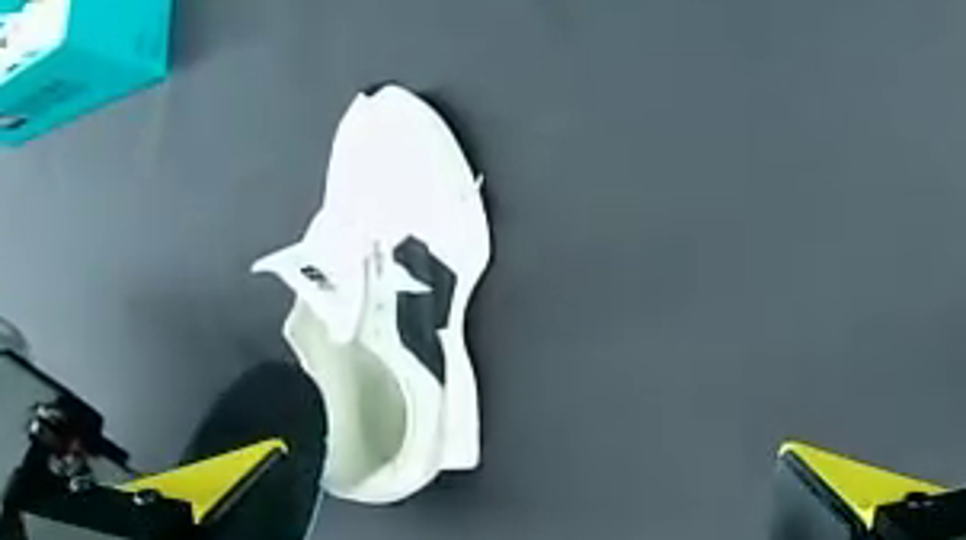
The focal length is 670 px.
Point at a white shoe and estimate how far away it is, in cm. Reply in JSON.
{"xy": [382, 273], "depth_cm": 41.3}
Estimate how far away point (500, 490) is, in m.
0.465
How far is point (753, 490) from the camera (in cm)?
40.9
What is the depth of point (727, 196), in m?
0.432
